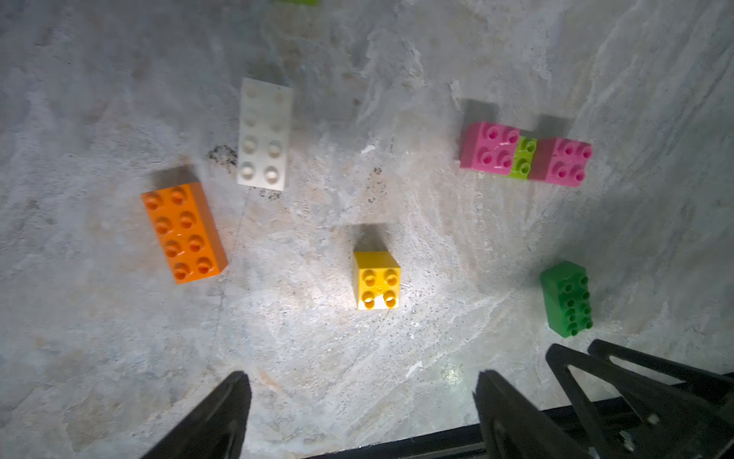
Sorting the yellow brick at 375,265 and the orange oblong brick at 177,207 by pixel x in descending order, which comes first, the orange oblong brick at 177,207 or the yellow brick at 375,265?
the yellow brick
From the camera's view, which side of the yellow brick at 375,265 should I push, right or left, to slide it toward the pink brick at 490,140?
left
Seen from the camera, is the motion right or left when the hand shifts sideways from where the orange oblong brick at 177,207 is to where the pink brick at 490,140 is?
right
